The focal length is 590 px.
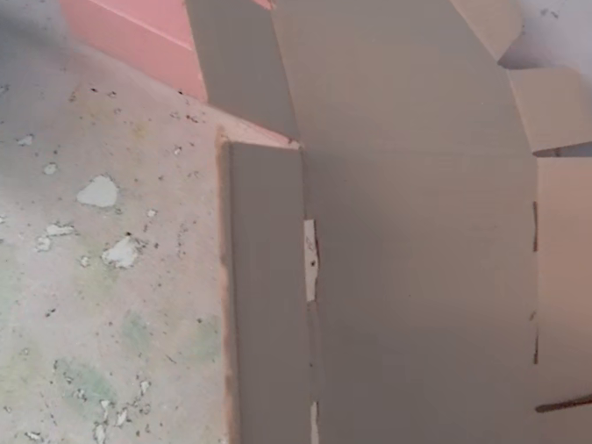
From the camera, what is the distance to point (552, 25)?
355 millimetres

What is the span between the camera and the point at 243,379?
0.11 meters

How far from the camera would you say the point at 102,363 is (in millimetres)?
278

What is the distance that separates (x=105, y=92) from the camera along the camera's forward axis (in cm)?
33.1

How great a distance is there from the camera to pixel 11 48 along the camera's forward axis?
34.0cm

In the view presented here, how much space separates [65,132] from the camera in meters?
0.32

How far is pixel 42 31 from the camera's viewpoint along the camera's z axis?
0.34 m

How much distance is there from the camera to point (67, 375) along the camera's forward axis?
0.28m

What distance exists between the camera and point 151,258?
29.7 centimetres
